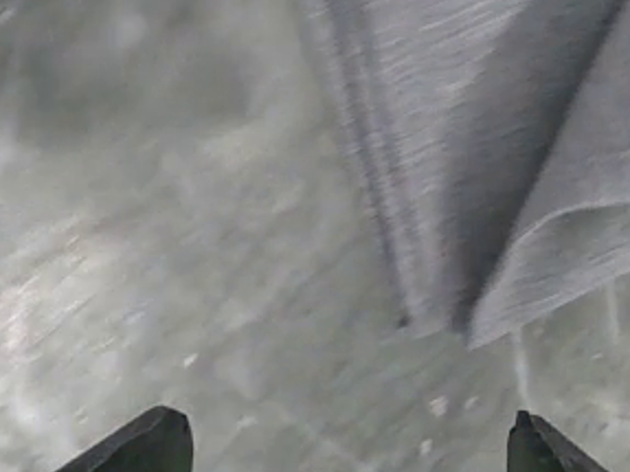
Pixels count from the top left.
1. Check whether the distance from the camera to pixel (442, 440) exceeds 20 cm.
Yep.
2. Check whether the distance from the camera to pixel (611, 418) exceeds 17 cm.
Yep.
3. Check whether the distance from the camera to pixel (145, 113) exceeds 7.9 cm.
Yep.
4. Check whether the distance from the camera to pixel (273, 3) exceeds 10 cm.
Yep.
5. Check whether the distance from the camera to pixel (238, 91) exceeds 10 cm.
Yep.
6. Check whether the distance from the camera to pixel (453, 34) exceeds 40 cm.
Nope.
